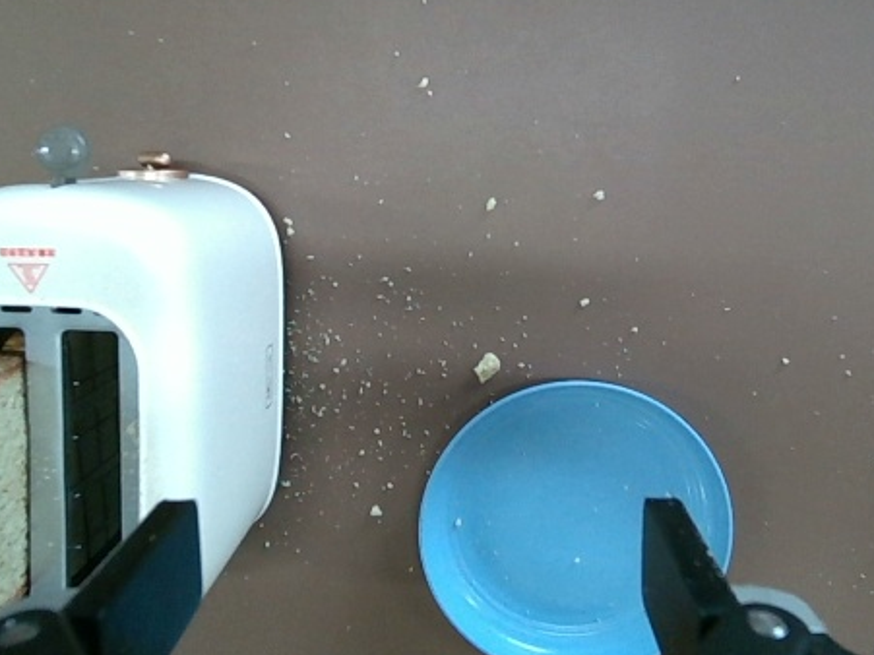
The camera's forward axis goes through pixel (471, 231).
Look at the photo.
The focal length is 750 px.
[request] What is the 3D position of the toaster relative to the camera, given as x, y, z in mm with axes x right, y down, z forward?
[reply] (-143, 22, 318)
